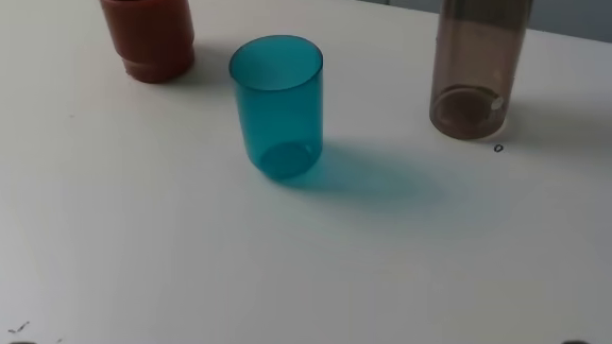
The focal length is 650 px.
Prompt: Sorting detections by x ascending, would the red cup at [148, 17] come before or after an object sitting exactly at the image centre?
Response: before

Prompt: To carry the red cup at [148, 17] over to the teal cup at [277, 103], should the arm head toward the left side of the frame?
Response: no

